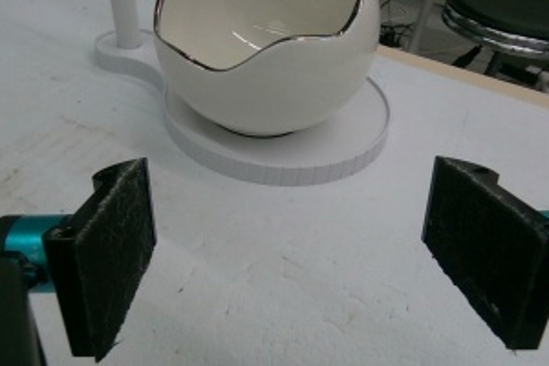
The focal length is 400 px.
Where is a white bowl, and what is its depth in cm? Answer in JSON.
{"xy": [264, 55], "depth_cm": 18.9}
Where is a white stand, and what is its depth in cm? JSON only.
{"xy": [282, 150], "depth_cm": 25.1}
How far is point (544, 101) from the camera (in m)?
0.385
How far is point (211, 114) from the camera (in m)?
0.231
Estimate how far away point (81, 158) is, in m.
0.252
